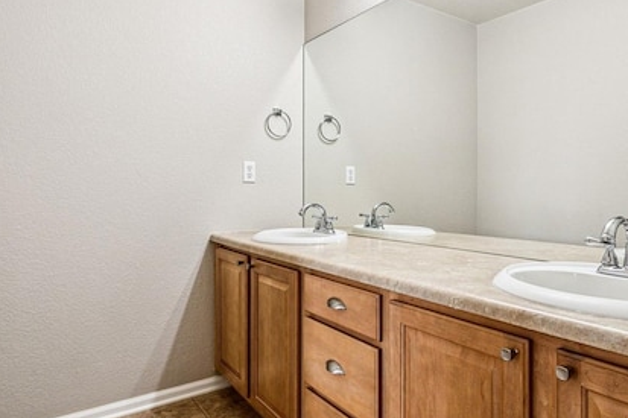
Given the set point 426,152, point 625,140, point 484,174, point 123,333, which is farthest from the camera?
point 123,333

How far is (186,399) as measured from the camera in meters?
2.31

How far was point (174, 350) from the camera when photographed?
7.54ft

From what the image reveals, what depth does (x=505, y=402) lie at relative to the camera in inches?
33.8

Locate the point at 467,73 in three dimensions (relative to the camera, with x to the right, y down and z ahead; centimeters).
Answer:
(59, -52, 158)

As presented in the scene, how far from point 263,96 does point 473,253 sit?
1514 millimetres

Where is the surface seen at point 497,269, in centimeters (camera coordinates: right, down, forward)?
(52, 17, 119)

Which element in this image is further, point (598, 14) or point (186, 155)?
point (186, 155)

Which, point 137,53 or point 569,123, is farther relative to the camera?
point 137,53

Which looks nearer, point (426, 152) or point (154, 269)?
point (426, 152)

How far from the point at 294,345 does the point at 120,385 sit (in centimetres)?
105

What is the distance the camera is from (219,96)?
2.34 metres

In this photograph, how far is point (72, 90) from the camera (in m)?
2.01

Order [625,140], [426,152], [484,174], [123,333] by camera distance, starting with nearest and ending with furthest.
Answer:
[625,140] < [484,174] < [426,152] < [123,333]

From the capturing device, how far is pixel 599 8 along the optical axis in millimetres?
1164

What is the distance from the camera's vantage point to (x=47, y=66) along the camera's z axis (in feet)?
6.42

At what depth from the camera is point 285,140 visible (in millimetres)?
2562

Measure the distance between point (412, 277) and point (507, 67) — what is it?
0.84m

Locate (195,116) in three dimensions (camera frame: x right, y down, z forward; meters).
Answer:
(-0.59, -0.48, 2.28)

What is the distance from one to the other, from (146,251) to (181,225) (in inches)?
7.7

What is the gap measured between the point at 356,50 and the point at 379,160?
0.61 meters

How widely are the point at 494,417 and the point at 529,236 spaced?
0.75 metres

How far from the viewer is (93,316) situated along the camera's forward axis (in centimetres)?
211
